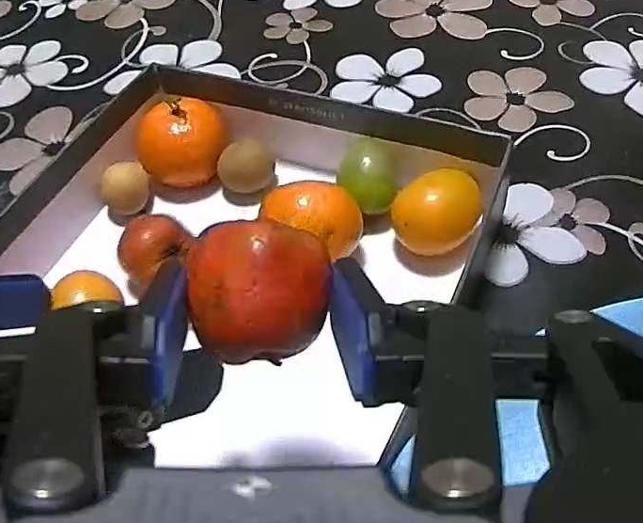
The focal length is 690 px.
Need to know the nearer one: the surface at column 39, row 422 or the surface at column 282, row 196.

The surface at column 39, row 422

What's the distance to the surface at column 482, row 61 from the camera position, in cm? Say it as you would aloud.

Thirty-seven centimetres

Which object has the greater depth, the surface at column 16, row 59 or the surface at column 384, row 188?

The surface at column 16, row 59

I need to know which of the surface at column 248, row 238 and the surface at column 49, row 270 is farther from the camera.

The surface at column 49, row 270

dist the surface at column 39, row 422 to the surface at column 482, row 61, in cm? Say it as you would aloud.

Thirty-five centimetres

